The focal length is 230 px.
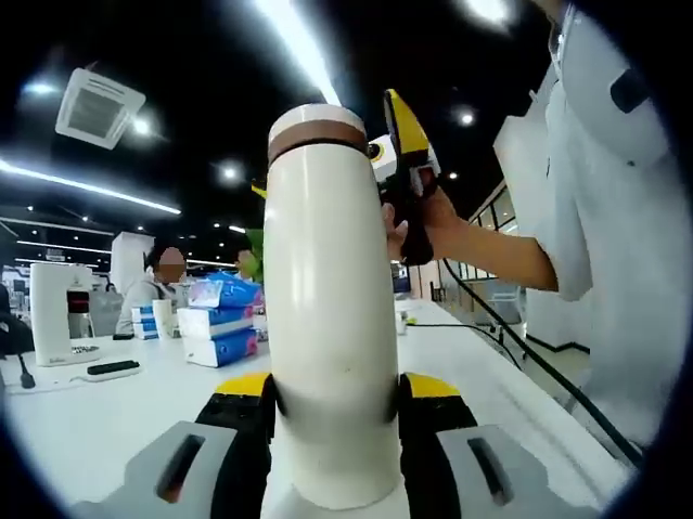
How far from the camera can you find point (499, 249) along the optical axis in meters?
0.263

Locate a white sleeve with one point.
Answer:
[572,244]

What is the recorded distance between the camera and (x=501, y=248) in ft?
0.864

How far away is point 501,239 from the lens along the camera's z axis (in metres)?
0.266

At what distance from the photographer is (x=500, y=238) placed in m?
0.266

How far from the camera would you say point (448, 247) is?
262 millimetres

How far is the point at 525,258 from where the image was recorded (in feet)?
0.855

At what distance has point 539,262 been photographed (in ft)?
0.849
